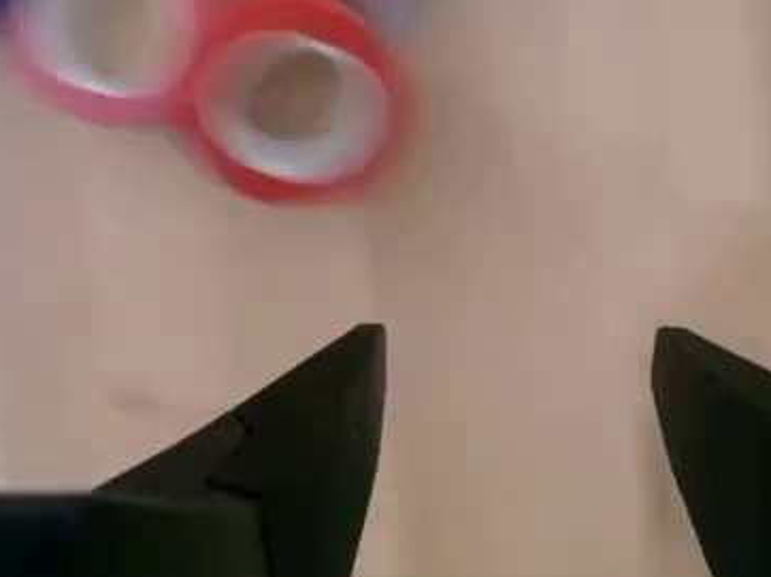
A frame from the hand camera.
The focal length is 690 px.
the red tape roll at (280, 20) span across: 6.1 cm
